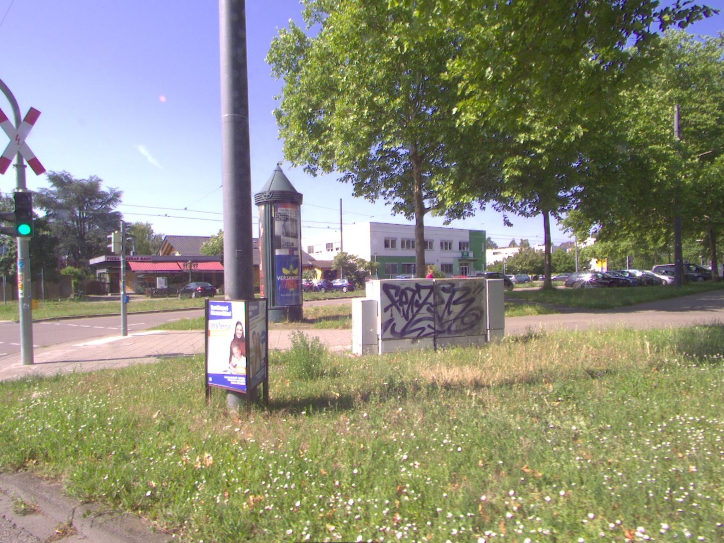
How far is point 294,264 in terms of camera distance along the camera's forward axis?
50.7 feet

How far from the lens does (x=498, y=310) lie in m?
9.22

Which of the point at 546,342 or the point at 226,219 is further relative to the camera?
the point at 546,342

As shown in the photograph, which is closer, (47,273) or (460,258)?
(47,273)

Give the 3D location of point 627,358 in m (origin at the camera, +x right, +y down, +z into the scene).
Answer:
(4.16, 1.31, 7.19)

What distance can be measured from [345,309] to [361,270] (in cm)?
3271

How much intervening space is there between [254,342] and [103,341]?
9.04 metres

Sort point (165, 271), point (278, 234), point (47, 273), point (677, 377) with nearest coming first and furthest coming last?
point (677, 377), point (278, 234), point (47, 273), point (165, 271)

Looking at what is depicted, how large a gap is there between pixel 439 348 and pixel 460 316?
0.78 m

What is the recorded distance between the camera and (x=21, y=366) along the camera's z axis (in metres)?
7.80

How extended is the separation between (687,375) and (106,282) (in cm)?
5051

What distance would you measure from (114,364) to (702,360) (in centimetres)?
972

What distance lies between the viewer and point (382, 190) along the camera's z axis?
24058 millimetres

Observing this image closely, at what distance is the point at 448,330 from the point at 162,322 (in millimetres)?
11704

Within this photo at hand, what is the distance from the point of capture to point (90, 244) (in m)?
68.1

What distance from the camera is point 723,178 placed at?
28181 millimetres

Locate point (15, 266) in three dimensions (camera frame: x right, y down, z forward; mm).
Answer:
(-29428, -397, 36204)

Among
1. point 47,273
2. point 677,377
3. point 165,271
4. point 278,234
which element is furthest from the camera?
point 165,271

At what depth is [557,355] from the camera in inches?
294

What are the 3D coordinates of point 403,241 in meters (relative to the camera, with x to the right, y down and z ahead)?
(7.11, -4.98, 77.13)

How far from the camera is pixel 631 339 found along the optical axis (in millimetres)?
9066

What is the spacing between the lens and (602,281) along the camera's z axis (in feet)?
115
